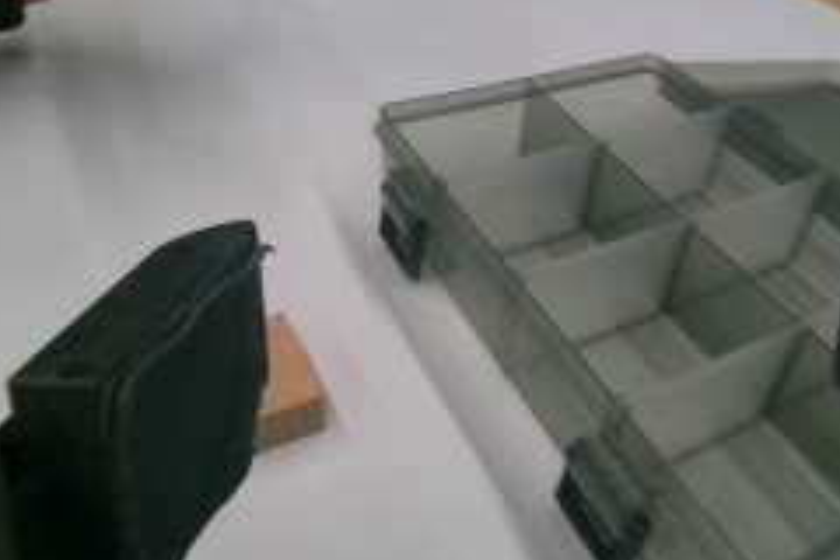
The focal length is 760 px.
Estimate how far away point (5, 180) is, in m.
0.29
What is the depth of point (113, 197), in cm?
28.7
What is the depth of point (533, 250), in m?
0.28
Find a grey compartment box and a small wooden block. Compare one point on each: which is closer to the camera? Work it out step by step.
Grey compartment box: pixel (631, 197), depth ≈ 26.1 cm
Small wooden block: pixel (292, 414), depth ≈ 20.5 cm
Comparison: 20.5 < 26.1
Answer: small wooden block
